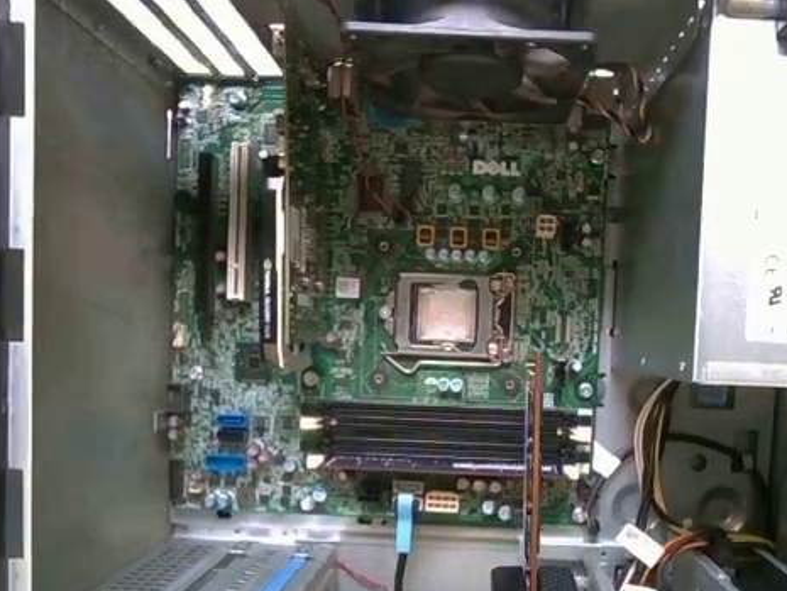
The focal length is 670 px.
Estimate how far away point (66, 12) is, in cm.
27.9
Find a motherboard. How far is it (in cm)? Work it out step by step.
Pixel: (379, 268)
Opposite edges: (174, 285), (600, 311)
Size in the image = √((600 − 174)² + (311 − 285)²) = 427 px
True size ≈ 24.3 cm
Depth = focal length × true size / size in the image = 670 × 24.3 / 427 = 38.1 cm
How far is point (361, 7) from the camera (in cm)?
23.9
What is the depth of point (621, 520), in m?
0.397
